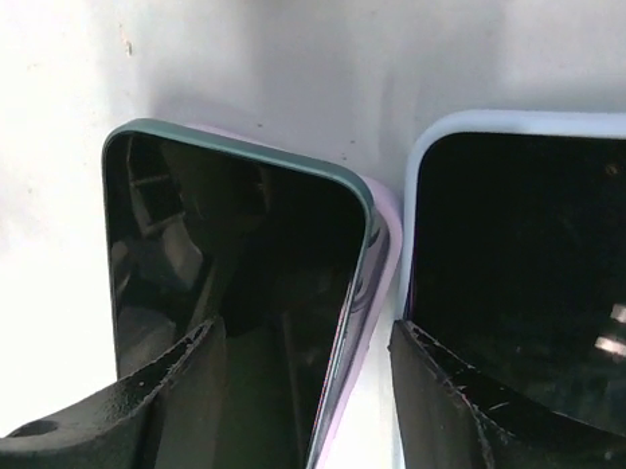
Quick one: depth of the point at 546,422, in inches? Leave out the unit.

3

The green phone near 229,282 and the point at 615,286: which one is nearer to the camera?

point at 615,286

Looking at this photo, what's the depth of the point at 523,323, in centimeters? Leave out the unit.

13

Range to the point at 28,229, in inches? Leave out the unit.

7

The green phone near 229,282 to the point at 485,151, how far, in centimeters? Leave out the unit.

7

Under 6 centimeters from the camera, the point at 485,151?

no

